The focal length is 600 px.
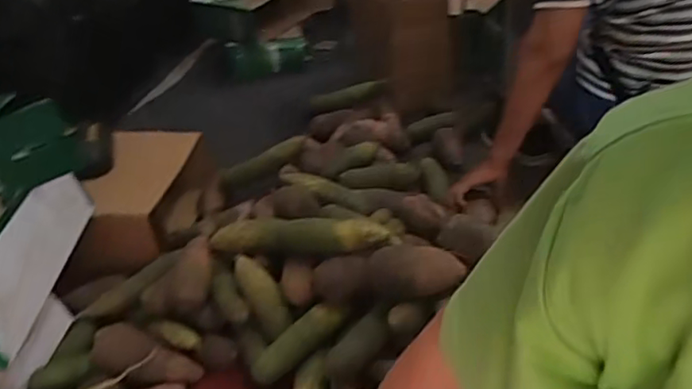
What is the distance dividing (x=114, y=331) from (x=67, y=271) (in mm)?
258

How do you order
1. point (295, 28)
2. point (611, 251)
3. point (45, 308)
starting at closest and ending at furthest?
1. point (611, 251)
2. point (45, 308)
3. point (295, 28)

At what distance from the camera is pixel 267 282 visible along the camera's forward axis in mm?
1073

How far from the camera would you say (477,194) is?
1186 millimetres

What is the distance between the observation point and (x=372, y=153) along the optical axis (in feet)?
5.03

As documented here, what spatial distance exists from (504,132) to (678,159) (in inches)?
38.03

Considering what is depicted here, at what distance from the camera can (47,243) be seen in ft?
3.37

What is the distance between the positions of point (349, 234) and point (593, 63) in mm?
551

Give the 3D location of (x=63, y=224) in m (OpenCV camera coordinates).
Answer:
(-0.499, 0.052, 1.067)

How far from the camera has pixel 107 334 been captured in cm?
101.5

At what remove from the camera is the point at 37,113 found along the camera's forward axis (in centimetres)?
91.8

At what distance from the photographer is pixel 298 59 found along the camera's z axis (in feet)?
7.09

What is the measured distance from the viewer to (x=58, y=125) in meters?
0.95

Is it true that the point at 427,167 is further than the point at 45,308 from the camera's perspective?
Yes

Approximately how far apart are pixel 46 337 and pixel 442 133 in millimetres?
1044

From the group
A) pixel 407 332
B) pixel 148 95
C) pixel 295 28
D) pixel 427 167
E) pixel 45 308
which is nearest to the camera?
pixel 407 332

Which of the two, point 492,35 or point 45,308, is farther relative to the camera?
point 492,35

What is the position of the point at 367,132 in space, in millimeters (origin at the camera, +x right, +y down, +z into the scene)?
(58, -170, 1618)

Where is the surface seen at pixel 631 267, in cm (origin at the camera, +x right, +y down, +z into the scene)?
(9.6, 2.5, 20.3)

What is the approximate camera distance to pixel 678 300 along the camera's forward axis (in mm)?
197

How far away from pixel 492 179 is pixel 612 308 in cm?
98.5

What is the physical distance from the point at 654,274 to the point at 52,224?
3.392ft

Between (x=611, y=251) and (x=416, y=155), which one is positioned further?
(x=416, y=155)
